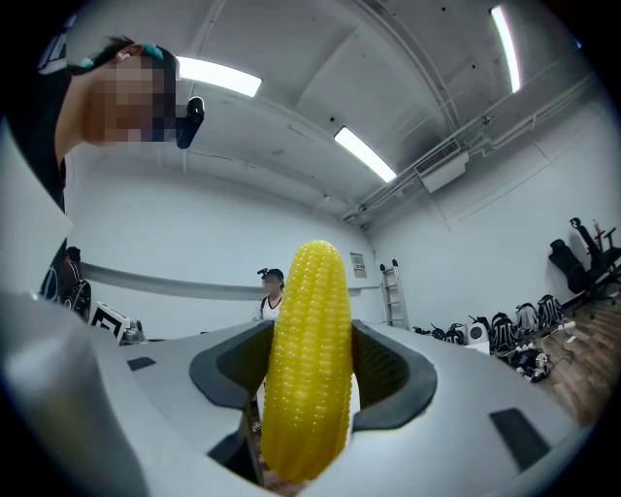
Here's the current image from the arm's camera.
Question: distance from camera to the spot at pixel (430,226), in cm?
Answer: 246.6 cm

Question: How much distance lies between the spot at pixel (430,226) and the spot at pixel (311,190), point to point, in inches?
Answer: 97.0 in

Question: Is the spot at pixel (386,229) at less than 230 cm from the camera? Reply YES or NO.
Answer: NO

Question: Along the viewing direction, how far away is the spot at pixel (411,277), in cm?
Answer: 265.6 cm

